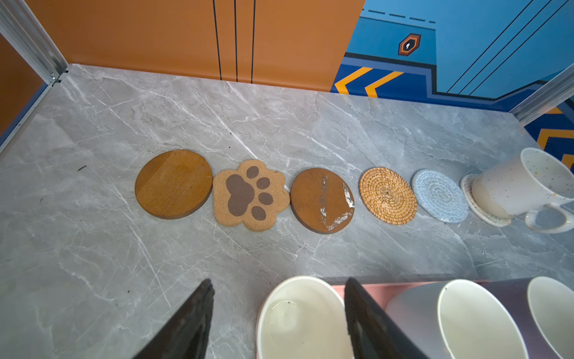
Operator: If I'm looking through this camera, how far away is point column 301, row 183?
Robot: 13.4 in.
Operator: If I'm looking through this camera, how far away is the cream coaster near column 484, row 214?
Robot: 14.8 in.
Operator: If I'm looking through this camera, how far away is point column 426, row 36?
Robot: 16.9 in.
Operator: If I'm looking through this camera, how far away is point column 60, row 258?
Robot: 9.8 in.
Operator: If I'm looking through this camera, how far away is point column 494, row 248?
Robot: 13.9 in.
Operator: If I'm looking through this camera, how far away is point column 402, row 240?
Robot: 13.1 in.
